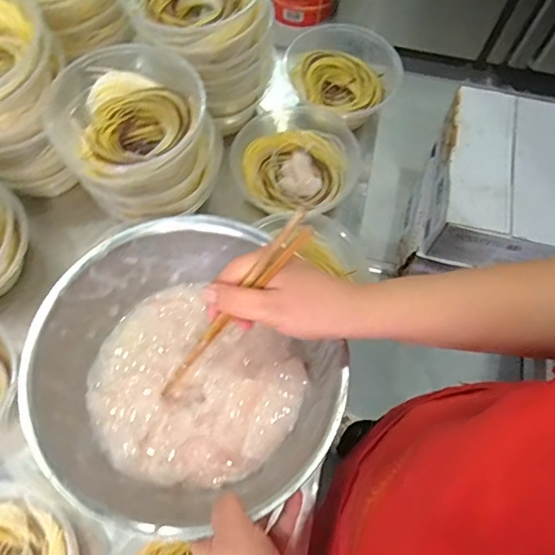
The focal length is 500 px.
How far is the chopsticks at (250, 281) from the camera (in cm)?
40.0
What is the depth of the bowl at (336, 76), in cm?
76.3
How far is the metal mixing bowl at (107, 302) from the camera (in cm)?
46.6
